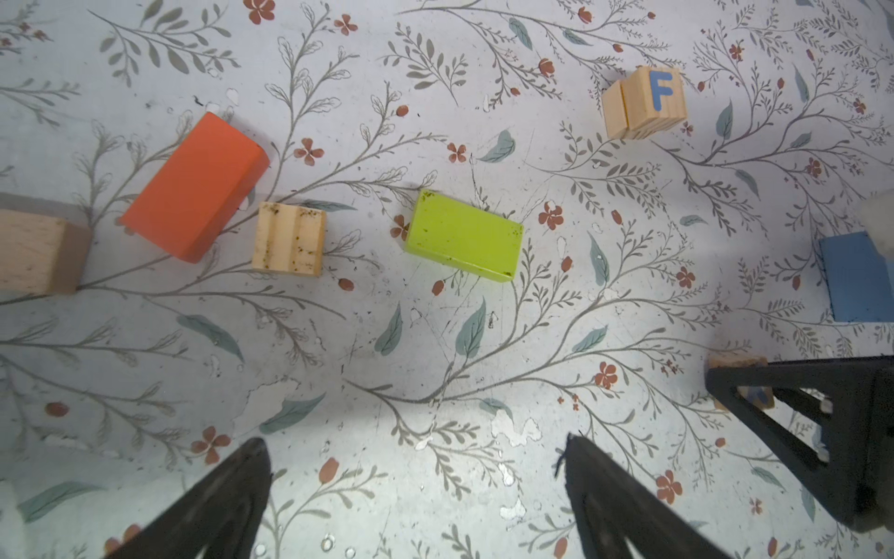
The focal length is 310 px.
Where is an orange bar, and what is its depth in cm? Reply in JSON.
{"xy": [187, 202], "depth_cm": 14.0}
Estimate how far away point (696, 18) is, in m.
0.24
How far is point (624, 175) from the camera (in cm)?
21.0
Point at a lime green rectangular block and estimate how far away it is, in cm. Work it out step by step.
Position in the image: (457, 235)
Endpoints: (412, 219), (519, 254)
Size in the image = sqrt((519 - 412)^2 + (254 - 219)^2) = 113 px
Real size ≈ 6.0 cm
Distance from the camera = focal length * real size / size in the image = 310 * 6.0 / 113 = 16.5 cm
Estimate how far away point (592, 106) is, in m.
0.21
